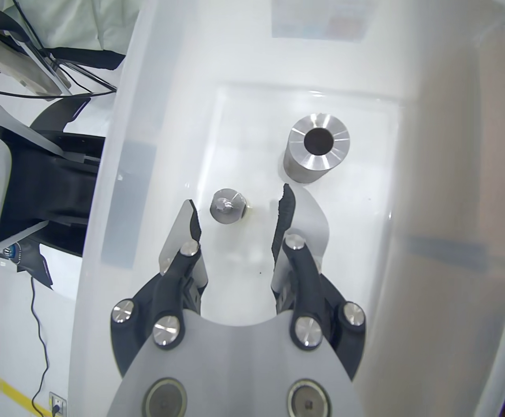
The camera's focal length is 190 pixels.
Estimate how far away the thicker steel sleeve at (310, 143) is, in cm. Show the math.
True size ≈ 3.8 cm
Opposite edges: (296, 122), (329, 170)
Size in pixels = sqrt((329 - 296)^2 + (170 - 122)^2) = 58 px
Depth = focal length * true size / size in pixels = 190 * 3.8 / 58 = 12.4 cm
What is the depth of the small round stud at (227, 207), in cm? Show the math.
True size ≈ 2.5 cm
Opposite edges: (223, 224), (233, 190)
Size in pixels = sqrt((233 - 223)^2 + (224 - 190)^2) = 35 px
Depth = focal length * true size / size in pixels = 190 * 2.5 / 35 = 13.6 cm
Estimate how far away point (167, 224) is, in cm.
18.3
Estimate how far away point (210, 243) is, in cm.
17.7
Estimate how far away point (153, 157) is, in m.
0.182
